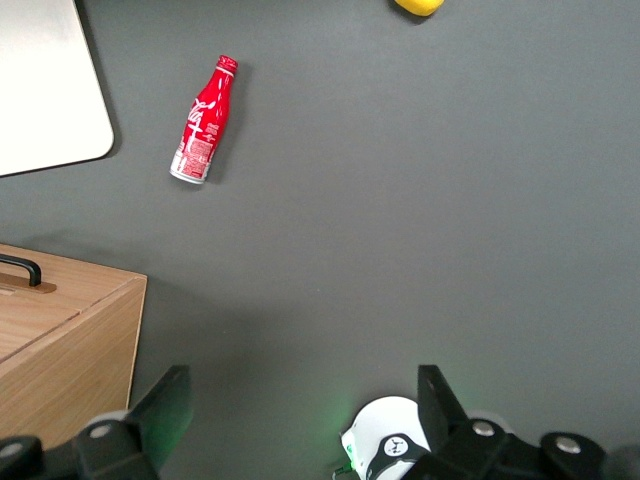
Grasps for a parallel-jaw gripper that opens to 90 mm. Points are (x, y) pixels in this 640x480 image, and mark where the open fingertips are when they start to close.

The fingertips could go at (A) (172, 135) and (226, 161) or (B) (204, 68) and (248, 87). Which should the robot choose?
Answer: A

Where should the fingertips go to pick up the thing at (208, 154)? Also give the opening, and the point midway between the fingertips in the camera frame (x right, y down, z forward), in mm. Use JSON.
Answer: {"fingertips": [[186, 111], [232, 130]], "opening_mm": 72, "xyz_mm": [-174, -182, 582]}

